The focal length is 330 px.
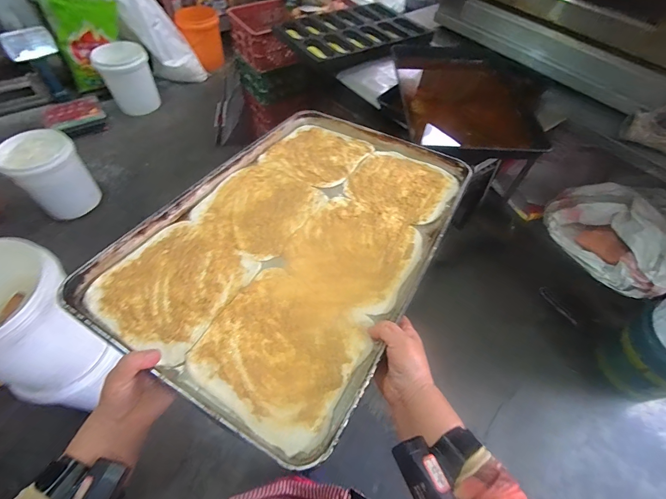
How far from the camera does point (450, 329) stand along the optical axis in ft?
5.442

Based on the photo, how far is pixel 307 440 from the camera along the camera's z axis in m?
0.349

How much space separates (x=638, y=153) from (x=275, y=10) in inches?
73.19

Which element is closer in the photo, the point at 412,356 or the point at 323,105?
the point at 412,356

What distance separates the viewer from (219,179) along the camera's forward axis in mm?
606

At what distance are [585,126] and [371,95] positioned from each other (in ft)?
2.725

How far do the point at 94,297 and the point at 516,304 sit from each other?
163.5cm

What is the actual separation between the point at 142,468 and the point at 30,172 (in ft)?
4.555

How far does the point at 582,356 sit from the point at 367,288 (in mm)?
1418

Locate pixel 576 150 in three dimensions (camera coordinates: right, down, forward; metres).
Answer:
(1.183, -0.485, 1.611)

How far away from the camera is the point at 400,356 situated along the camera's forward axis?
377 mm

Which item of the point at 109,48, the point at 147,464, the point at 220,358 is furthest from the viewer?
the point at 109,48

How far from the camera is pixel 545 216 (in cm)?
156.8

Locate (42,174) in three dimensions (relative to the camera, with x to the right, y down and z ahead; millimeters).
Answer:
(-1357, -351, 1537)

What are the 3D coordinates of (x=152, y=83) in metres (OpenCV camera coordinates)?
(-1.285, -1.183, 2.341)

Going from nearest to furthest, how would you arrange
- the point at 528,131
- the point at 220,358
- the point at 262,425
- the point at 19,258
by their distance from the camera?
the point at 262,425
the point at 220,358
the point at 19,258
the point at 528,131

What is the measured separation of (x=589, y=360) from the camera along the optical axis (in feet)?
4.535

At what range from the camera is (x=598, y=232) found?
1484 millimetres

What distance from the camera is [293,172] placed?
0.637 metres

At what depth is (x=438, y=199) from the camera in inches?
24.09

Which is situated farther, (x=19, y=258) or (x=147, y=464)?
(x=147, y=464)

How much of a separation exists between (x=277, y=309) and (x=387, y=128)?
3.092 ft
